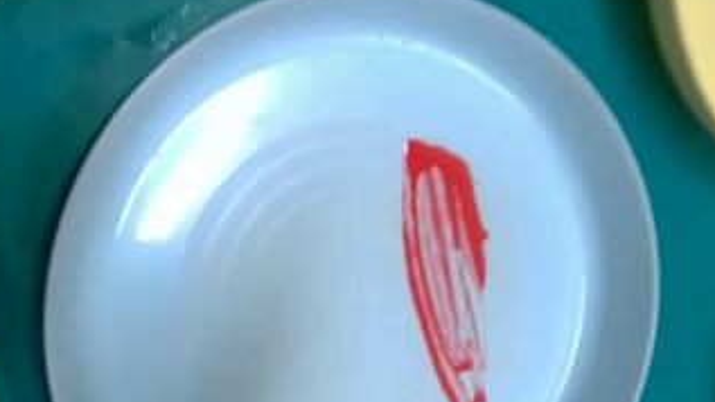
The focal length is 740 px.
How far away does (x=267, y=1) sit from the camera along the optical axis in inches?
7.70

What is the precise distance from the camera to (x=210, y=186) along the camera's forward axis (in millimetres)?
209

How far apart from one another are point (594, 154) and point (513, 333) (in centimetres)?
6.2

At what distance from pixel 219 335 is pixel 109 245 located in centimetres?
4.3

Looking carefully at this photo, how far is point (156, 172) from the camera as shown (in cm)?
20.1

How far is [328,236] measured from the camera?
0.732 ft

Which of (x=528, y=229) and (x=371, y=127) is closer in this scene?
(x=371, y=127)

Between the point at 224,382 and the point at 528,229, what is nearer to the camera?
the point at 224,382

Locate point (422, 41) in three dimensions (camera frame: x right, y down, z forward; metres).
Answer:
(0.019, -0.047, 0.224)

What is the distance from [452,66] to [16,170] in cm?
13.1

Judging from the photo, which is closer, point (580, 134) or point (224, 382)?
point (224, 382)

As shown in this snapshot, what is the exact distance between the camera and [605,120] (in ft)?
0.774

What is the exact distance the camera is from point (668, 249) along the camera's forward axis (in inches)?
10.75

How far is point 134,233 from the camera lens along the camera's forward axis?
200 millimetres

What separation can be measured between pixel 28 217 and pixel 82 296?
0.027 meters

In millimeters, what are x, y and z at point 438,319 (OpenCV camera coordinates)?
(25, 38, 238)

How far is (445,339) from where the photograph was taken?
0.785 ft

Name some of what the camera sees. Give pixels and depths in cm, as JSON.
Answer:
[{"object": "white plate", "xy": [303, 321], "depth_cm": 22.2}]
